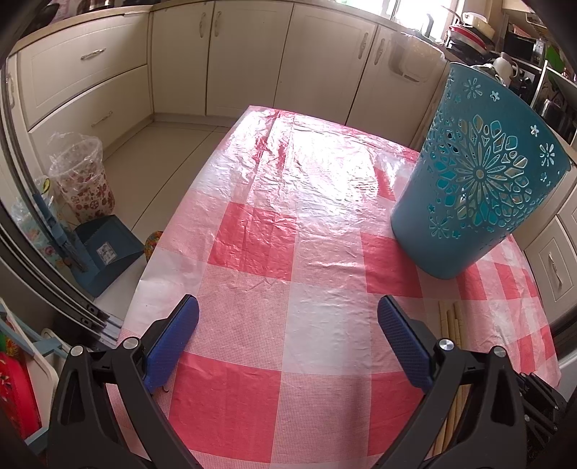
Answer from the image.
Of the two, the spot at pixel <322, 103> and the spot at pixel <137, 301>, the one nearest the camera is the spot at pixel <137, 301>.
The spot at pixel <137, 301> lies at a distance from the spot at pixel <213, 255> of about 5.8 cm.
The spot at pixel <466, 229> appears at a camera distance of 12.1 cm.
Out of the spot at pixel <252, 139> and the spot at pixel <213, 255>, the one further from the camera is the spot at pixel <252, 139>.
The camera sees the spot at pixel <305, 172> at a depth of 21.5 cm.
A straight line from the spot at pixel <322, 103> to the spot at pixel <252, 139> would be 90.1 cm long.
